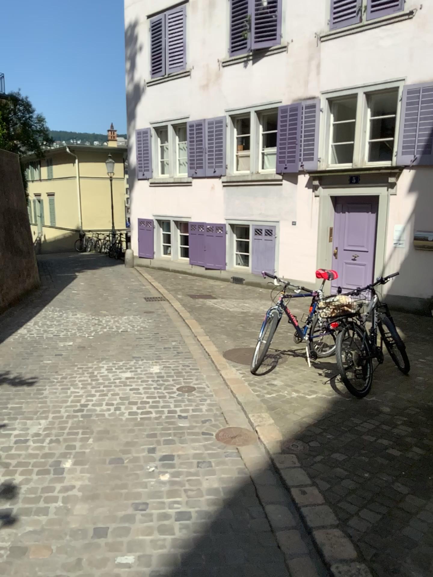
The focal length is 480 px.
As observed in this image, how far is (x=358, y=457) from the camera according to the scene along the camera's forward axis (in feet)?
10.1

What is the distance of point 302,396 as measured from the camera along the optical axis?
163 inches

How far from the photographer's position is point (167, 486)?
2.73 metres

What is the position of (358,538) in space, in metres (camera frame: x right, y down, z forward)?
(0.67, 1.20, 2.28)

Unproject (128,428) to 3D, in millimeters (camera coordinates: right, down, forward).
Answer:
(-648, 1033, 3484)

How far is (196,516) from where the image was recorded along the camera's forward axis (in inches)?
97.3

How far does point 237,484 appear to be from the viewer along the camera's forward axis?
2779mm

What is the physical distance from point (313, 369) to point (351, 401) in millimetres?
864

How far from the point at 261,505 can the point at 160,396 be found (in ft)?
5.63

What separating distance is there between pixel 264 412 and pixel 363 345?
1282 millimetres

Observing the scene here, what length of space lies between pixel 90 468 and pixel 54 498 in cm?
33

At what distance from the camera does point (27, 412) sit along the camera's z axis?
12.3 ft

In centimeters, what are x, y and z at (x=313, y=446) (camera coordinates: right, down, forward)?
(65, 108, 322)

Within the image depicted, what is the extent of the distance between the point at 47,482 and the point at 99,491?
33cm

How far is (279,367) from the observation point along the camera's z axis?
4.96 m

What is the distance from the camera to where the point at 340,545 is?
2.22 m

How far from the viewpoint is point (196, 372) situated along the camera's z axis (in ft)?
15.7
